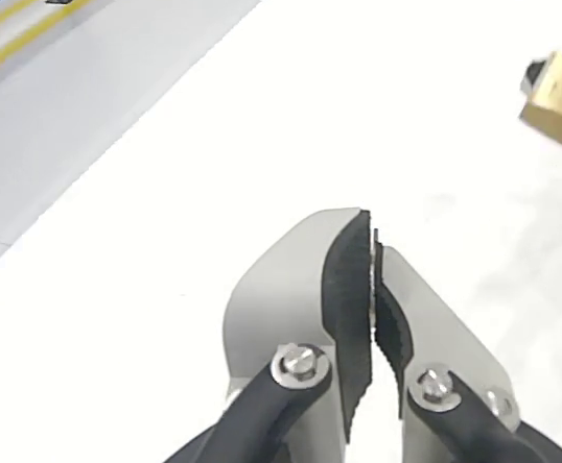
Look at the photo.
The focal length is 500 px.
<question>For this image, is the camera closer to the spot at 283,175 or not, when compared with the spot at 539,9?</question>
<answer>yes</answer>
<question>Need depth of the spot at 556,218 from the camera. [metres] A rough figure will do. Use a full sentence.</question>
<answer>From where the picture was taken, the spot at 556,218 is about 0.34 meters away.</answer>
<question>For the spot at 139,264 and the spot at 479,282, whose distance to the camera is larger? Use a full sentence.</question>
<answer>Between the spot at 479,282 and the spot at 139,264, the one that lies farther from the camera is the spot at 139,264.</answer>
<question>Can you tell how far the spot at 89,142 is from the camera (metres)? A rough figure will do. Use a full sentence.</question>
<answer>Seen from the camera, the spot at 89,142 lies at a depth of 1.74 meters.</answer>
